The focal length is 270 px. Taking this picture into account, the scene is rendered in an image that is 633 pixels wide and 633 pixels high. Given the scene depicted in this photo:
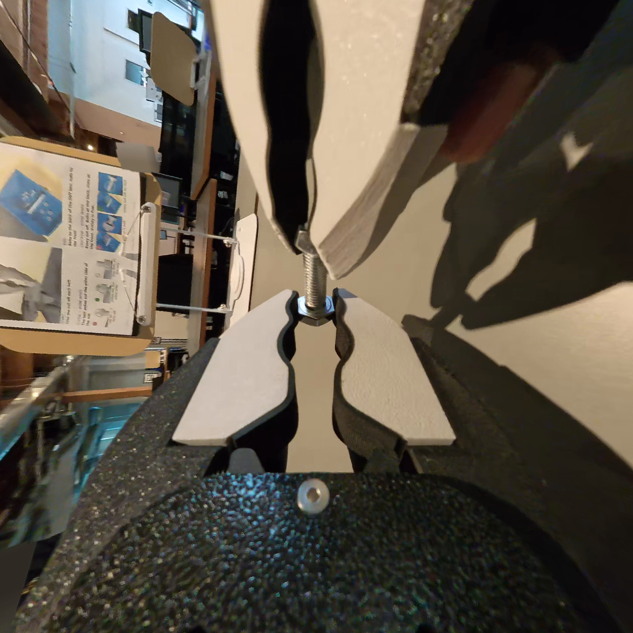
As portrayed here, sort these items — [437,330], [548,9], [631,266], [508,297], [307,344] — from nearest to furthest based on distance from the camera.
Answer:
[548,9], [631,266], [508,297], [437,330], [307,344]

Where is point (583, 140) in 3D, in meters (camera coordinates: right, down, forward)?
(0.099, -0.065, 0.099)

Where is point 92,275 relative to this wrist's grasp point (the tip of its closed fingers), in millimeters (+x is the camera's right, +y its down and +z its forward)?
(-382, -60, 310)

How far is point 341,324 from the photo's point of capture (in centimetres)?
10.4

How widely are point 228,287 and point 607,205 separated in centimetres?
58.6

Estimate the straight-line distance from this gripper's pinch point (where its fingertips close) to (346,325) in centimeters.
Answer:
4.6

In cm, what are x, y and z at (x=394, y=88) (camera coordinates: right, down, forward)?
(1.4, -4.0, 4.6)

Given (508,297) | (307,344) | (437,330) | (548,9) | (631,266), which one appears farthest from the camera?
(307,344)

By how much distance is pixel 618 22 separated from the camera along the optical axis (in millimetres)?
93

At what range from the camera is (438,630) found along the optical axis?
0.120 ft

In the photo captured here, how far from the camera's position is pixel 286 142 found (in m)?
0.079

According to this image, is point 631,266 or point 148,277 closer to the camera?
point 631,266

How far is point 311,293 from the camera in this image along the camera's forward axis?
0.367 feet

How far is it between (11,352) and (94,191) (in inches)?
268.55

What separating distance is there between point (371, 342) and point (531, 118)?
120 mm

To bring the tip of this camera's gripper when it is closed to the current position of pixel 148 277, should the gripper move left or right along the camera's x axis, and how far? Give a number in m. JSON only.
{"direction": "left", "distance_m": 0.299}

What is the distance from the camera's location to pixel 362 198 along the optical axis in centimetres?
6.3

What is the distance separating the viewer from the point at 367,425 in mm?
67

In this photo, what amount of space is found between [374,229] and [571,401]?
3.92 inches

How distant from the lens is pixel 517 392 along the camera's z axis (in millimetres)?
113

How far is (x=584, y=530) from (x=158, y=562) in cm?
13.4

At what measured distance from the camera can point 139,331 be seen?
0.489m

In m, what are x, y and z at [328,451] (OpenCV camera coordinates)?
(0.011, 0.118, 0.231)

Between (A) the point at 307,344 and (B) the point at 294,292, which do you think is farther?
(A) the point at 307,344

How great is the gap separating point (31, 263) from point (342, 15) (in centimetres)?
60.2

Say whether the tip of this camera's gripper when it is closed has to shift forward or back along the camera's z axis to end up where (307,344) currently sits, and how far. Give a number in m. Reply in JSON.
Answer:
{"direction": "forward", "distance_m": 0.130}
